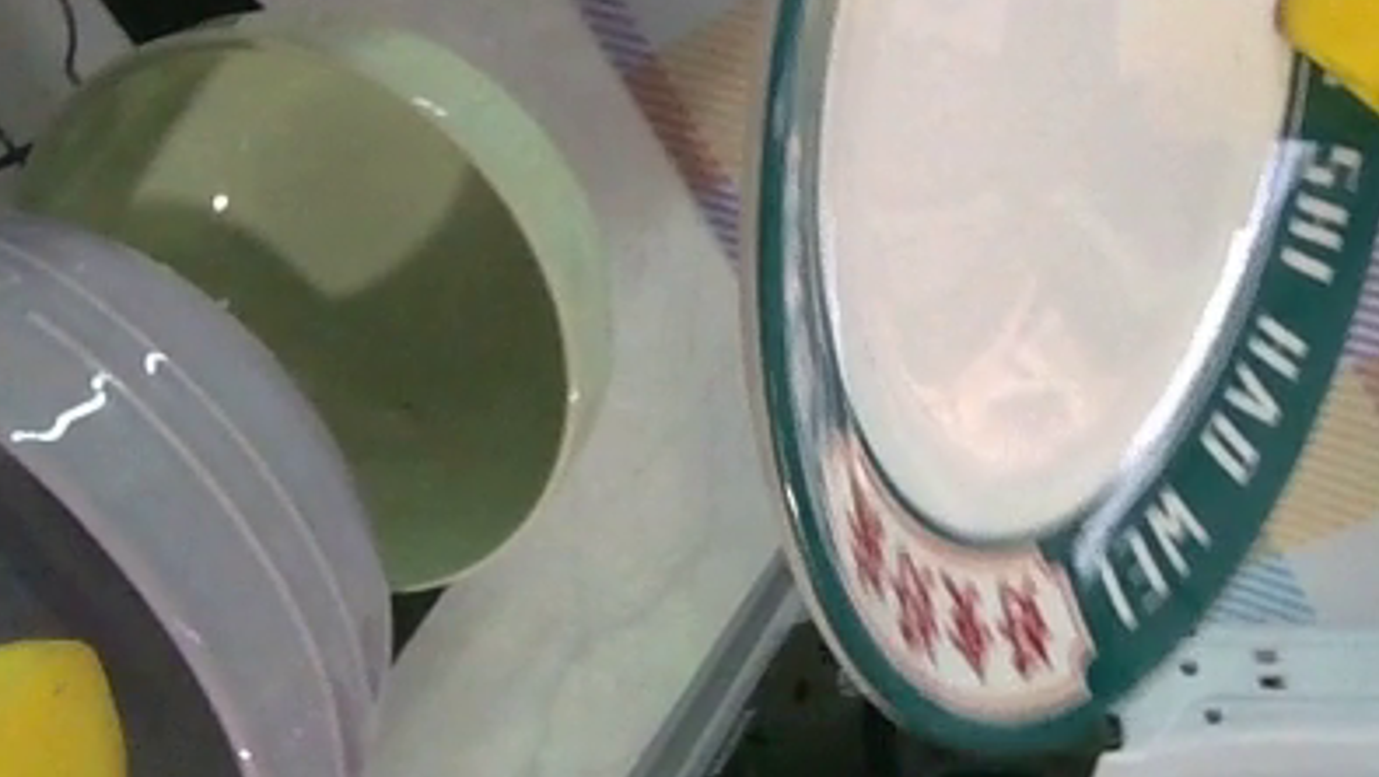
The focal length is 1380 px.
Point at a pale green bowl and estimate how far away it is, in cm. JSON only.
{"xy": [341, 180], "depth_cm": 37.8}
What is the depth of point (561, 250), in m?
0.321
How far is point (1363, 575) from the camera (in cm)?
79.4
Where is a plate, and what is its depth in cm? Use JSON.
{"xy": [1065, 215], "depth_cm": 24.0}
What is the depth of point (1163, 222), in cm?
26.0
